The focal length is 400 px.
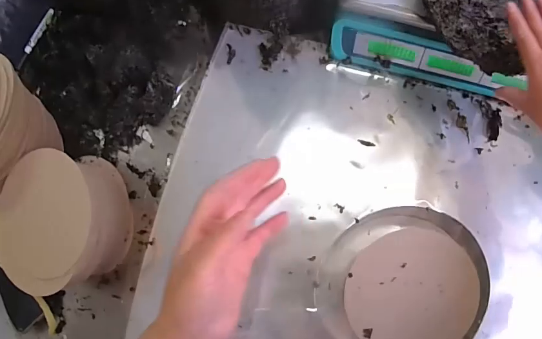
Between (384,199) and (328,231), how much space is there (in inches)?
2.96

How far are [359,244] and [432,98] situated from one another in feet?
0.750

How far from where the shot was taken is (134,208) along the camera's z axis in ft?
1.661

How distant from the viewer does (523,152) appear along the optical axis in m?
0.449

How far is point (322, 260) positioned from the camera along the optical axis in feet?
1.275

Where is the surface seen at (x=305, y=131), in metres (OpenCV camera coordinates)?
(0.043, -0.047, 0.494)

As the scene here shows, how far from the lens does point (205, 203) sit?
0.988ft

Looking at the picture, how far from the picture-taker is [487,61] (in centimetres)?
36.8

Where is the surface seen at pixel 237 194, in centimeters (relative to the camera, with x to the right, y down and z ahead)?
(-2.7, 2.0, 31.6)

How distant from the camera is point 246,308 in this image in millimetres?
398

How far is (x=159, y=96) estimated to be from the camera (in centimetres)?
52.6

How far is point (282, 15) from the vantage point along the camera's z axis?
50.8 centimetres

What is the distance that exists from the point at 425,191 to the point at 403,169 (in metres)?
0.039

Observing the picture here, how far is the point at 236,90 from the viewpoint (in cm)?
51.1

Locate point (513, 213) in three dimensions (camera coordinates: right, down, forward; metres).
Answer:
(0.297, 0.067, 0.429)
